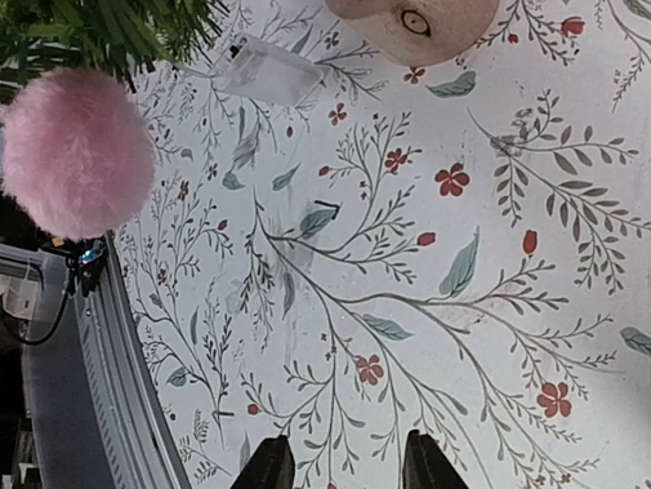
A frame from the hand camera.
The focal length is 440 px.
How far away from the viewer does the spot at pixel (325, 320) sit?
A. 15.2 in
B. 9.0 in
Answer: B
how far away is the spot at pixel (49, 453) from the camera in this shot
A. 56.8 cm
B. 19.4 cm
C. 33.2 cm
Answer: A
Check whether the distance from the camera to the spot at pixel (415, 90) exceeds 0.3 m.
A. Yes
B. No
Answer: B
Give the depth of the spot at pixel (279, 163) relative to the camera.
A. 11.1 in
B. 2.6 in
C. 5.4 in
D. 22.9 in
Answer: A
